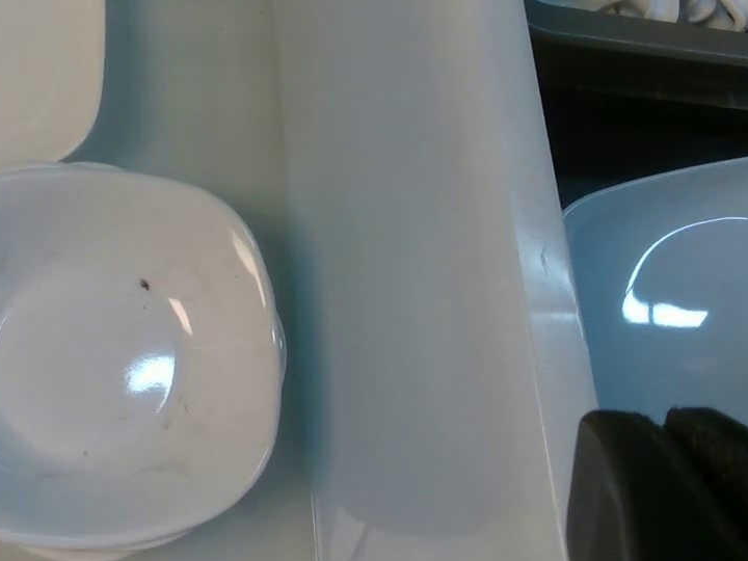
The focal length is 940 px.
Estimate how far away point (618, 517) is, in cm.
9.7
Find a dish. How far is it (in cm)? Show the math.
Position in the image: (83, 374)
Edge pixels: (59, 558), (96, 169)
Apparent size = √((96 - 59)² + (558 - 169)²) = 391 px
Real size ≈ 12.8 cm
Distance from the camera = focal length · real size / apparent size = 940 · 12.8 / 391 = 30.8 cm
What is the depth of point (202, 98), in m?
0.396
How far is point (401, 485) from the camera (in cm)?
30.1
